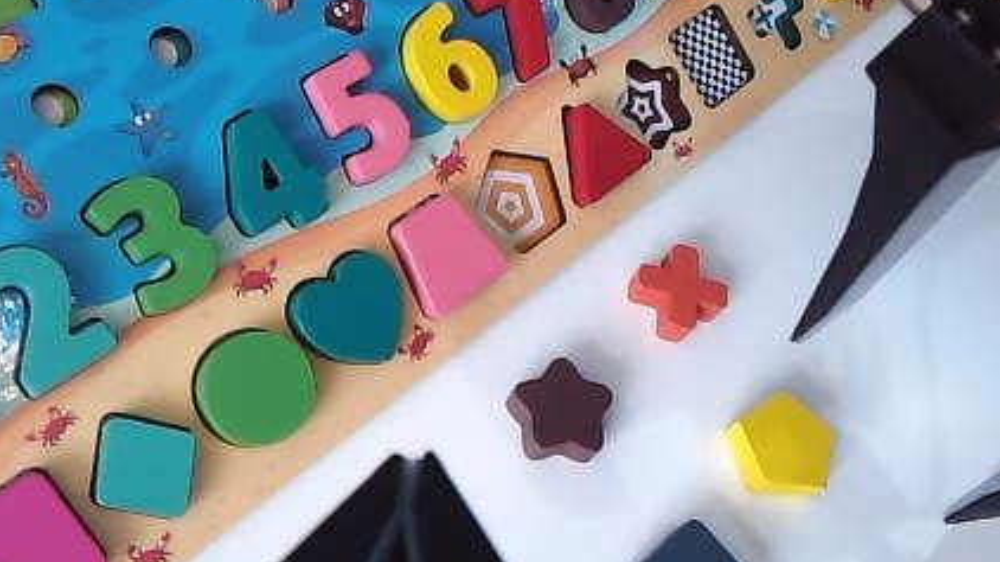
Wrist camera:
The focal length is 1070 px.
**Does the brown star block seen at (558, 411) measure wider than 6cm across? Yes or no?**
no

**Tell me how wide the yellow pentagon seen at (778, 442) is.**
The yellow pentagon seen at (778, 442) is approximately 3.7cm in width.

**Need depth of the brown star block seen at (558, 411) from the camera.**
In camera coordinates, the brown star block seen at (558, 411) has a depth of 34.8cm.

**How far is the yellow pentagon seen at (778, 442) to the brown star block seen at (558, 411)?**
The Euclidean distance from the yellow pentagon seen at (778, 442) to the brown star block seen at (558, 411) measures 8.0cm.

